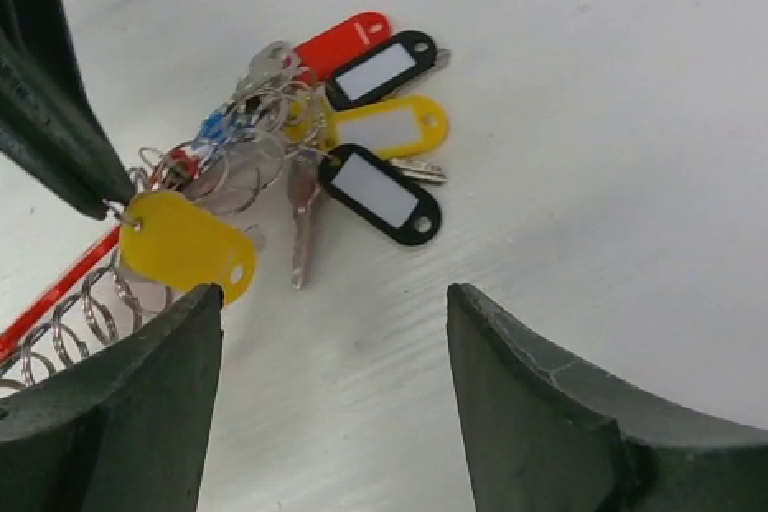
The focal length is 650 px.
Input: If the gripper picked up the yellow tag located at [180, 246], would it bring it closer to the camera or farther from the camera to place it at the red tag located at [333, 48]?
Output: farther
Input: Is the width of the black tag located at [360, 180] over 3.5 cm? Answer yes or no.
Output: No.
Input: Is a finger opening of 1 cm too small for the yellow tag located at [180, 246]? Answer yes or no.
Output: Yes.
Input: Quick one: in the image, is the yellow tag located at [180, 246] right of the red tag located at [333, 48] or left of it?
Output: left
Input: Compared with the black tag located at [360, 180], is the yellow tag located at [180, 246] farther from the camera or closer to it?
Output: closer
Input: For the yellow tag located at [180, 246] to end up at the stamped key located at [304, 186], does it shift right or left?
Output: right
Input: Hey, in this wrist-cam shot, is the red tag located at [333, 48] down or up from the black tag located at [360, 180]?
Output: up
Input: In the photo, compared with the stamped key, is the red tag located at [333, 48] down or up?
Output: up
